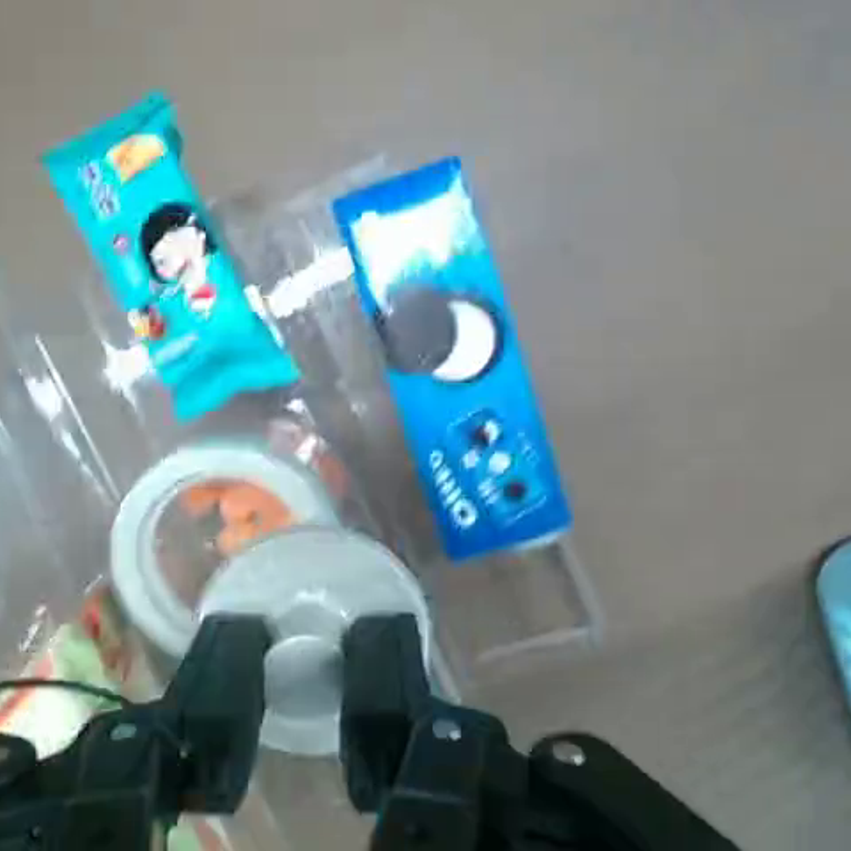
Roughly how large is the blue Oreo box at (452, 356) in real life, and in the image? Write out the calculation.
Physical size ≈ 17.3 cm
Edges: (393, 179), (515, 545)
Apparent size = √((515 − 393)² + (545 − 179)²) = 386 px
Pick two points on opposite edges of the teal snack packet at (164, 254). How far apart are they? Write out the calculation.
Physical size ≈ 11.8 cm
Edges: (102, 124), (233, 396)
Apparent size = √((233 − 102)² + (396 − 124)²) = 302 px
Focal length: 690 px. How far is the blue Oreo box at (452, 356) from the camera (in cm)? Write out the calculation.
Distance from the camera = focal length × physical size ÷ apparent size = 690 × 17.3 ÷ 386 = 30.9 cm
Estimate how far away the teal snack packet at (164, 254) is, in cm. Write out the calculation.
Distance from the camera = focal length × physical size ÷ apparent size = 690 × 11.8 ÷ 302 = 27.0 cm
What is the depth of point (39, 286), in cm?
39.5
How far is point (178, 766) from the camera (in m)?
0.107
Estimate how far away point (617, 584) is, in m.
0.400
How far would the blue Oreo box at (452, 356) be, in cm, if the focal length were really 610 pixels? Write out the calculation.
Distance from the camera = focal length × physical size ÷ apparent size = 610 × 17.3 ÷ 386 = 27.3 cm
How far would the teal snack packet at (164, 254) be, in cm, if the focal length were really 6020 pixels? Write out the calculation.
Distance from the camera = focal length × physical size ÷ apparent size = 6020 × 11.8 ÷ 302 = 235.2 cm
